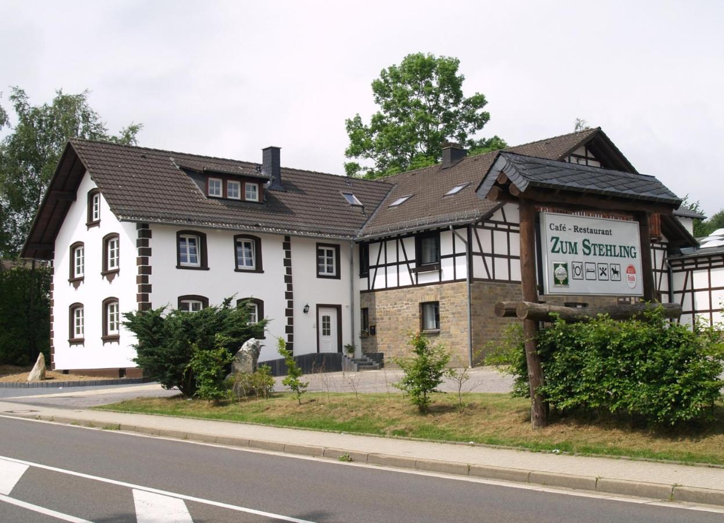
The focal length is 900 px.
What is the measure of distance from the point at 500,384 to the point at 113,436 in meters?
8.96

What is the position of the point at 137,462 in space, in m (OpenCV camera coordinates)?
(-3.06, 2.74, 12.23)

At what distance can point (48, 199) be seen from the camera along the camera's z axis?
34.7 meters

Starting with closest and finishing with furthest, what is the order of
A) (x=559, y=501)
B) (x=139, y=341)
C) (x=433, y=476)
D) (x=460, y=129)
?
(x=559, y=501) < (x=433, y=476) < (x=139, y=341) < (x=460, y=129)

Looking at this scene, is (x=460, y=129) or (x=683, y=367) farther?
(x=460, y=129)

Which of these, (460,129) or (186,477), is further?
(460,129)

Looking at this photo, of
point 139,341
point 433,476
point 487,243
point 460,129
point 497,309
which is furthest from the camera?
point 460,129

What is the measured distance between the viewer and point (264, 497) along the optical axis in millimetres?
9445

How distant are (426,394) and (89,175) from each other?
69.3 ft

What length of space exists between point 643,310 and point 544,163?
275 centimetres

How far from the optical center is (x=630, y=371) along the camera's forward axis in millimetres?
12266

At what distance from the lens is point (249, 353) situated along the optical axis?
2103cm

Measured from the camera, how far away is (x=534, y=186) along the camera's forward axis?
43.8 feet

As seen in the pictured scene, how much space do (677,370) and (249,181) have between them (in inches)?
976

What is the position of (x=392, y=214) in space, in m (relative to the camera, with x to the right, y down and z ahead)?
(1.25, -1.89, 36.28)

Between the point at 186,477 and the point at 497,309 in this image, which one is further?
the point at 497,309

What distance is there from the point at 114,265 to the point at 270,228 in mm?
5825

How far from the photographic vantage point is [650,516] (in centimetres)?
845

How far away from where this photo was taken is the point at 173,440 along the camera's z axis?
15508 mm

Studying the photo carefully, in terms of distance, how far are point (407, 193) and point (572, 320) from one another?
83.0 ft

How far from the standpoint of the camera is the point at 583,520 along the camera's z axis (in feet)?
27.1

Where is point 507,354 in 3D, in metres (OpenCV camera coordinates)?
(2.27, 1.46, 14.01)

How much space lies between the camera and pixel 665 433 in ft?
39.3
